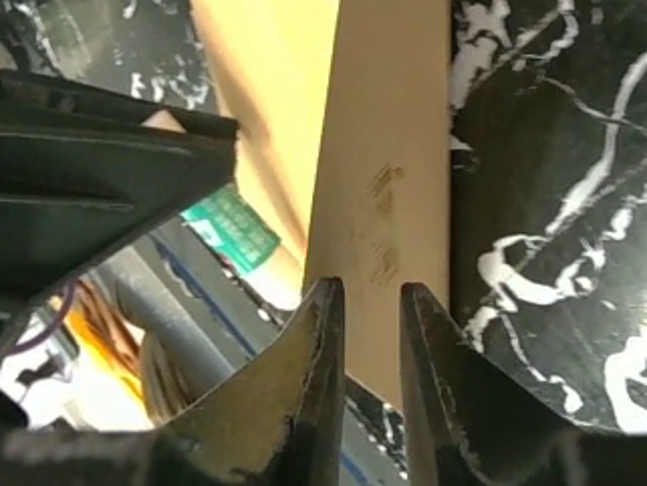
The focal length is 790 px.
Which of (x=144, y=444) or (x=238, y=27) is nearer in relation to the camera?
(x=144, y=444)

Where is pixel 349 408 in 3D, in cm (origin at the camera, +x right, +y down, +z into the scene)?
(1.2, 7.5, 36.6)

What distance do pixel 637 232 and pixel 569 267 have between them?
0.026m

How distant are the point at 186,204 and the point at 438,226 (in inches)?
3.72

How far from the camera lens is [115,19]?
316 mm

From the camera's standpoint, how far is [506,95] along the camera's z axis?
157mm

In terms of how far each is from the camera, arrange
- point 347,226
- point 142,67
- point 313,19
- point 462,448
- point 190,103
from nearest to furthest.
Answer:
point 462,448 < point 347,226 < point 313,19 < point 190,103 < point 142,67

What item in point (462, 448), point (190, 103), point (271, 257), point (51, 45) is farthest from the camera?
point (51, 45)

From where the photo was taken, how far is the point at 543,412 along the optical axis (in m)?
0.086

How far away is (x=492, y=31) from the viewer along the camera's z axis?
14.9 cm

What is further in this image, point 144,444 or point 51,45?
point 51,45

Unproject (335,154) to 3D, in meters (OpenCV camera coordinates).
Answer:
(0.002, -0.016, 0.138)

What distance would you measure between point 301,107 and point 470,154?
0.068 metres

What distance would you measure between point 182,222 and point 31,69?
0.483 ft

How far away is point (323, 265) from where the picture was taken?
15.1 centimetres

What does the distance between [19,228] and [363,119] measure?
148mm

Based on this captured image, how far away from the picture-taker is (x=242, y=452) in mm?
74

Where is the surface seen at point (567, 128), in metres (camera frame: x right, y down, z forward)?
(0.047, -0.022, 0.148)

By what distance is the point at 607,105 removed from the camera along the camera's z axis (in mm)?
137

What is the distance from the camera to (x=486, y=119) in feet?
0.546

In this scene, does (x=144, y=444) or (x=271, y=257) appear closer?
(x=144, y=444)

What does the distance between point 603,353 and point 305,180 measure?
0.366ft

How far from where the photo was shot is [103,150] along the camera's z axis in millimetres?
242
